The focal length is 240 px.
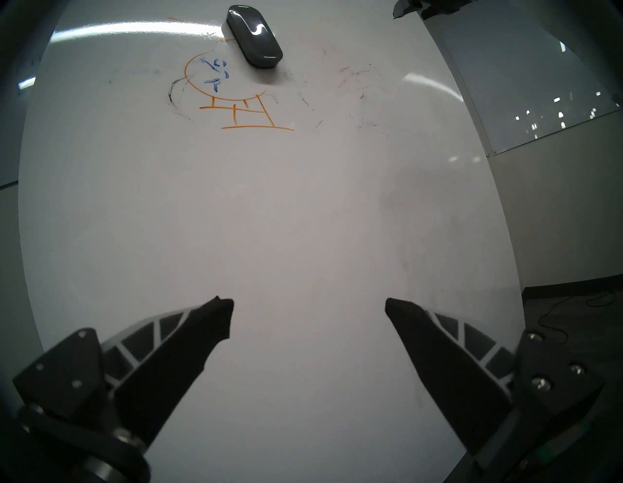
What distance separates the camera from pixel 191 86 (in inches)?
10.70

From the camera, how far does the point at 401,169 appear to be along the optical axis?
0.47 metres

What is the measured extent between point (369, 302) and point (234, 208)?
23.7cm

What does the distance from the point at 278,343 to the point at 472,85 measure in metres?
2.34

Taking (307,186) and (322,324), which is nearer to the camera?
(322,324)

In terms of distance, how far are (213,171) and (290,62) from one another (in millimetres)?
255

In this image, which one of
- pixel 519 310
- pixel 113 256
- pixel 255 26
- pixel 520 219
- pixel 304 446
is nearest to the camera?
pixel 113 256

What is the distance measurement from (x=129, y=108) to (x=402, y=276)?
0.46m

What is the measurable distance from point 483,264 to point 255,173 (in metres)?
0.65

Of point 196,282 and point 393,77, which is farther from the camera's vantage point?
point 393,77

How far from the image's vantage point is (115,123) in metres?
0.22

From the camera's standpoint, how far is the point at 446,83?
74.2 cm

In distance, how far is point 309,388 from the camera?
27.5 cm

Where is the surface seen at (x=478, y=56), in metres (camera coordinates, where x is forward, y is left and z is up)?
(1.521, -1.347, 1.464)

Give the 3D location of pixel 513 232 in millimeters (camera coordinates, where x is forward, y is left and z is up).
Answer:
(1711, -1647, 63)

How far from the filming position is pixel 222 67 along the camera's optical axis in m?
0.30

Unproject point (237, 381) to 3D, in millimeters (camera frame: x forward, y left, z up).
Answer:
(235, 77, -149)

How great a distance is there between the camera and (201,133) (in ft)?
0.88

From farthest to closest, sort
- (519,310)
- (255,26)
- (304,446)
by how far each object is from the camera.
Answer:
(519,310) → (255,26) → (304,446)

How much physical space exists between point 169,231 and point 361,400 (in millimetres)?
328

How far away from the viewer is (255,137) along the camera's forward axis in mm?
307

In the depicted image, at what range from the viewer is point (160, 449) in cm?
17.8

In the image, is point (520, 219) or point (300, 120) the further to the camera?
point (520, 219)
